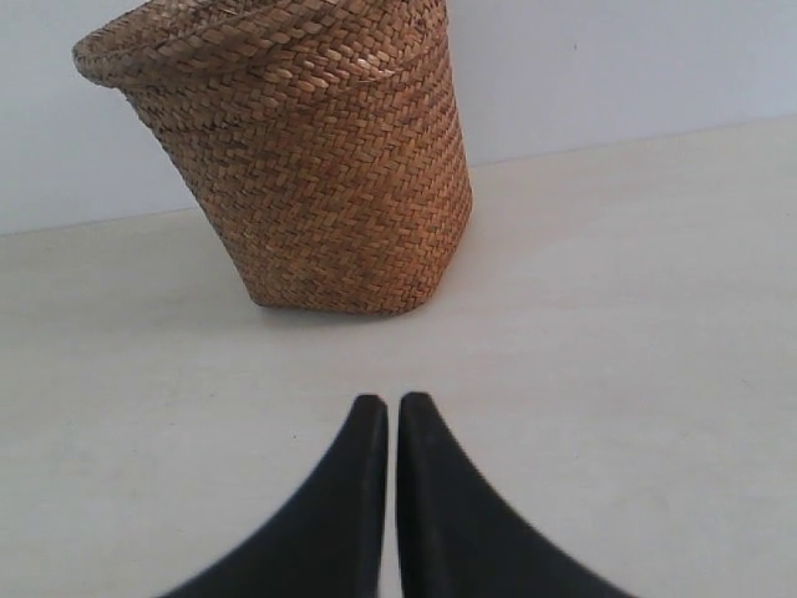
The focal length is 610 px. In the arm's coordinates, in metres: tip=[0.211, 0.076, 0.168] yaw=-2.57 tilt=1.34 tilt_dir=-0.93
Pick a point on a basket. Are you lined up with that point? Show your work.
Basket: at (305, 162)
Where the gripper would land if lowered vertically: below the image
Gap right in the image ≈ -0.068 m
Gap up in the image ≈ 0.267 m
Image right, in the arm's axes = (cos(yaw), sin(yaw)) = (cos(-2.57), sin(-2.57)) = (-0.841, -0.541)
Image up, in the arm's axes = (-sin(yaw), cos(yaw)) = (0.541, -0.841)
Move = gap right * image right + gap up * image up = -0.068 * (-0.841, -0.541) + 0.267 * (0.541, -0.841) = (0.202, -0.188) m
Target = tip + move = (0.211, 0.076) + (0.202, -0.188) = (0.413, -0.112) m
Distance to move = sqrt(0.202^2 + (-0.188)^2) = 0.276 m
Lined up (within 0.02 m)? 0.276 >= 0.02, so no
